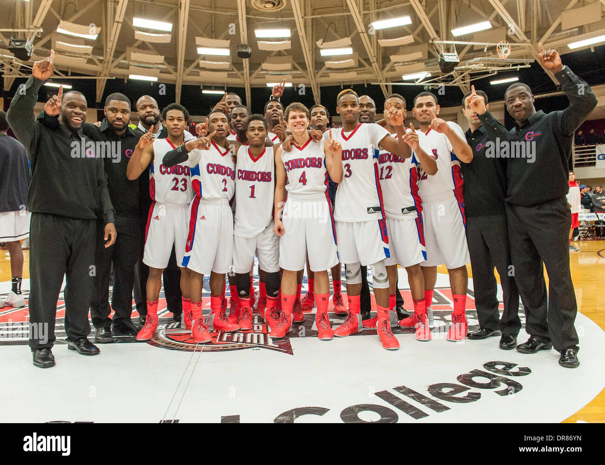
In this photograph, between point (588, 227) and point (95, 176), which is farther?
point (588, 227)

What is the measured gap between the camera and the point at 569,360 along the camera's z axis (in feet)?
8.86

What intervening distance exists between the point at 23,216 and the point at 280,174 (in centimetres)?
355

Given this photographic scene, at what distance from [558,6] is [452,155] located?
46.9 feet

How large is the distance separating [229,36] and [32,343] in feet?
51.7

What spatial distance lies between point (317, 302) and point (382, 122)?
2.07 m

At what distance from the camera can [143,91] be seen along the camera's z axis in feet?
52.9

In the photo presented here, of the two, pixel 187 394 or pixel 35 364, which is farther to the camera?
pixel 35 364

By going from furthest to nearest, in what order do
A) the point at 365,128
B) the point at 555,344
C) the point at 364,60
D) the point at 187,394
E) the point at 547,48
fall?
the point at 364,60, the point at 547,48, the point at 365,128, the point at 555,344, the point at 187,394

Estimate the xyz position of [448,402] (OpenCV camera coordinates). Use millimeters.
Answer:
(816, 948, 2180)

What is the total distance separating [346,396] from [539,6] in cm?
1556

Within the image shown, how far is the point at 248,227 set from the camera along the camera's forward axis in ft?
12.4

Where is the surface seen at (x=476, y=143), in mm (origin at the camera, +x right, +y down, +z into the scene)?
(1542, -790, 3469)

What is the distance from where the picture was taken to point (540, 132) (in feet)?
9.77

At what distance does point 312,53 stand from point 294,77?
86.1 inches

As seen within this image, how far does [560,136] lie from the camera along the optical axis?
9.55ft

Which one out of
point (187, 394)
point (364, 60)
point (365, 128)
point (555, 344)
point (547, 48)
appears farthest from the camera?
point (364, 60)

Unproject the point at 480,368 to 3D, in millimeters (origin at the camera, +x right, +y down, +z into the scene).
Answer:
(1228, 945, 2705)

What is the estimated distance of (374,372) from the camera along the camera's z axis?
8.72ft

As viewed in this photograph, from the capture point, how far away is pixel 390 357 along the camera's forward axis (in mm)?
2982

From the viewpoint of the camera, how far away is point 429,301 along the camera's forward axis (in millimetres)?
3859

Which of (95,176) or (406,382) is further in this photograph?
(95,176)

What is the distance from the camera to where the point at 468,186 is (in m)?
3.46
